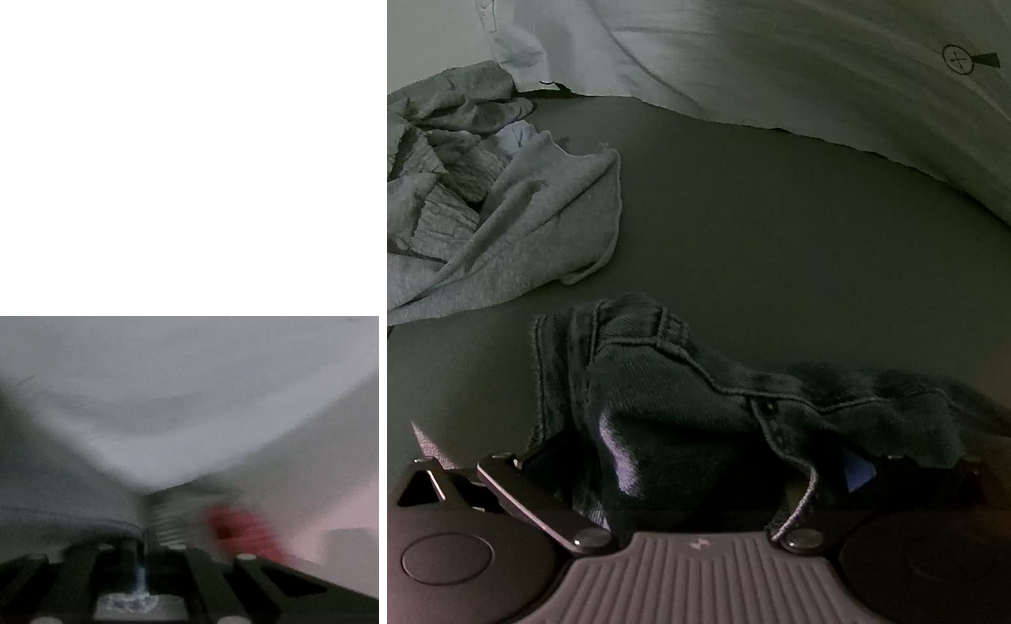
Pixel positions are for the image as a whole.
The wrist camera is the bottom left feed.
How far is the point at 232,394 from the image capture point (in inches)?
17.33

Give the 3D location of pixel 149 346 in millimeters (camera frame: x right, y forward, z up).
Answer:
(-43, 339, 139)

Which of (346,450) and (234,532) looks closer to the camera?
(234,532)

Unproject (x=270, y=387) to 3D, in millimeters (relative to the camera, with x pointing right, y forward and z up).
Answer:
(124, 458, 122)

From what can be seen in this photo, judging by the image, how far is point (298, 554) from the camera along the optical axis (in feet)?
1.89

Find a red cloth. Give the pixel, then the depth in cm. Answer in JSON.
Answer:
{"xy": [239, 526], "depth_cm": 44.2}

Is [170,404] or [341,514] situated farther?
[341,514]

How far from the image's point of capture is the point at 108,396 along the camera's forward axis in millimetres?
372

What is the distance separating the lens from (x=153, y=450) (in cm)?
46.9

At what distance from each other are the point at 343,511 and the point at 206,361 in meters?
0.39

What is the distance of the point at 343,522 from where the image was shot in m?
0.56

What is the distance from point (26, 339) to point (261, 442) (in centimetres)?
41.6

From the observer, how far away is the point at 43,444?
316 mm

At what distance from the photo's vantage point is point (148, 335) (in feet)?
1.08

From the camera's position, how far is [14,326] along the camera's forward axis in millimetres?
262

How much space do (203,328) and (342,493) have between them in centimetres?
42.0

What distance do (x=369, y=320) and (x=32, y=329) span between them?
0.50 metres

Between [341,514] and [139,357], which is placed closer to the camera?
[139,357]
